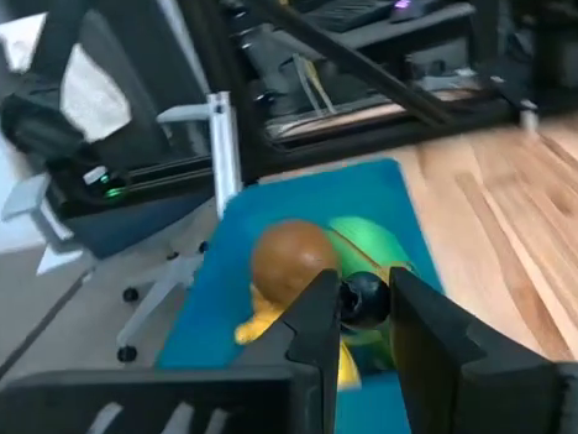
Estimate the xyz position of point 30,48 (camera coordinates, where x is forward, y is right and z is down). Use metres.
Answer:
(1.440, -0.873, -0.571)

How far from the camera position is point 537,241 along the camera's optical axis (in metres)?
0.260

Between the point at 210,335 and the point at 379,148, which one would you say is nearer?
the point at 210,335

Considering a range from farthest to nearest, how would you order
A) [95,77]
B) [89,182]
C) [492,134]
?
[95,77] → [89,182] → [492,134]

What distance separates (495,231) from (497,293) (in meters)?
0.066

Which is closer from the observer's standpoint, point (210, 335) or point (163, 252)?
point (210, 335)

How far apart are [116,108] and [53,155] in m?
1.176

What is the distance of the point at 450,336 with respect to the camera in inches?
2.54

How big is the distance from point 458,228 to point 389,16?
70.2 cm

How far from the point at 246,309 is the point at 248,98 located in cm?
27.7

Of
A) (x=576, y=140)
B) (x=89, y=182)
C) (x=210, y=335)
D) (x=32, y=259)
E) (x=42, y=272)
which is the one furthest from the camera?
(x=32, y=259)

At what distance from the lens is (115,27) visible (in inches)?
61.13

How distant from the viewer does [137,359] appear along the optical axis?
61.28 inches

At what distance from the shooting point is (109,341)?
170.2 centimetres

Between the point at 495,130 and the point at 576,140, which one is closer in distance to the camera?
the point at 576,140

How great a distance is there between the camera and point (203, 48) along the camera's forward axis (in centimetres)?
42.5

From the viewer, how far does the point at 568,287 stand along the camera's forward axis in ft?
0.722

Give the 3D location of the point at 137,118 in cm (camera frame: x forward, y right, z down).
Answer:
(163.9, -59.1, -39.0)

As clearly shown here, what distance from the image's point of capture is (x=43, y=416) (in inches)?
1.48

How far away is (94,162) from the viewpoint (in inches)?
22.05

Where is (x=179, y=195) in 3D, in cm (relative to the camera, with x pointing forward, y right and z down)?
(53.0, -13.9, -2.7)

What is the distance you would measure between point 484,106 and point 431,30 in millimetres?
435

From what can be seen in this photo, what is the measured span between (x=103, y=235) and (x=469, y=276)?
4.063ft
